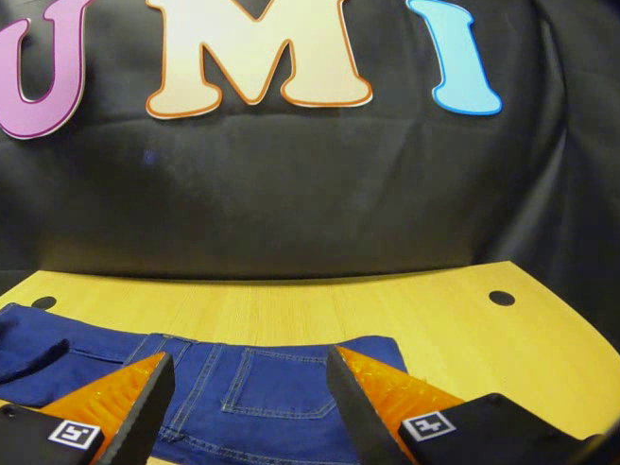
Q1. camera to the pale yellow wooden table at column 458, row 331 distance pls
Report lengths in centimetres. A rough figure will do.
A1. Approximately 42 centimetres

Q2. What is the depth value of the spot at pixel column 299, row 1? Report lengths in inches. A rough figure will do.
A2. Approximately 16 inches

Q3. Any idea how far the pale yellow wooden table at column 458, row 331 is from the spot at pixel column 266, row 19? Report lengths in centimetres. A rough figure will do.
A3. Approximately 66 centimetres

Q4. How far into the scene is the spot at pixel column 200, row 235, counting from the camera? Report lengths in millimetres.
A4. Approximately 525 millimetres

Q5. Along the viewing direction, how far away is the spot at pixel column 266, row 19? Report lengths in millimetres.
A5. Approximately 396 millimetres

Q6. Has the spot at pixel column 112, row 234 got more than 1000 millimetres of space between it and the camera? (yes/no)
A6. No

